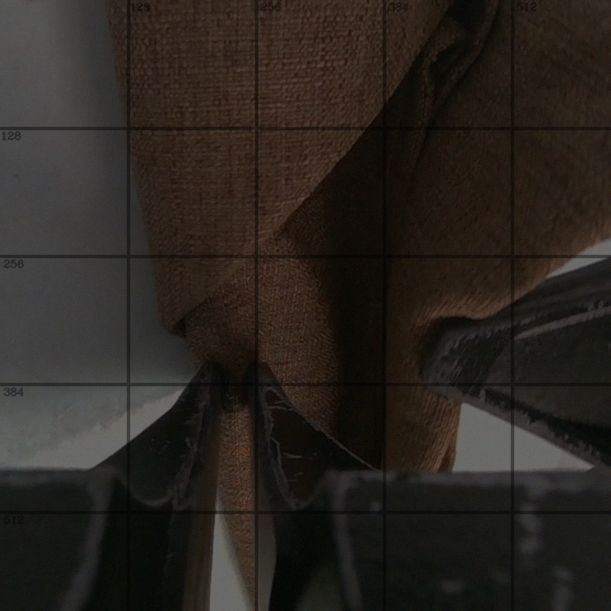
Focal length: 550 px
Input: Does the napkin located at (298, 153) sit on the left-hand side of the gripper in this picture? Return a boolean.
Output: false
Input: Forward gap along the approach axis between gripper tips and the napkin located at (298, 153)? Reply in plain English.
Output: Measured along the approach axis, the fingertips are short of the napkin located at (298, 153) by 13mm.
